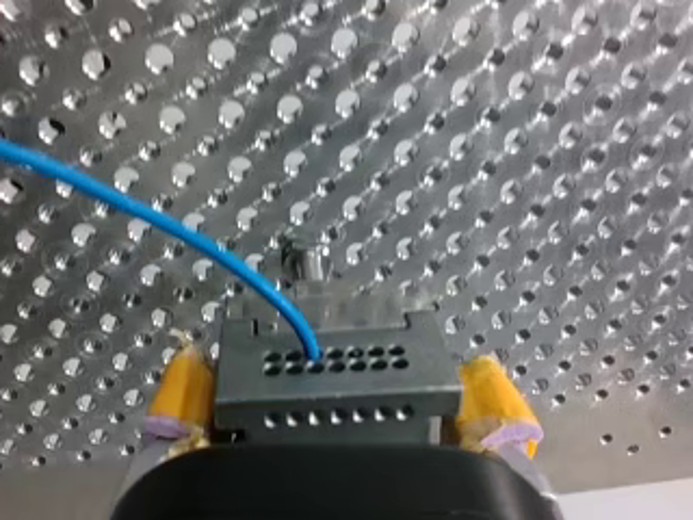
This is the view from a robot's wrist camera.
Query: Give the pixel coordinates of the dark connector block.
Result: column 336, row 384
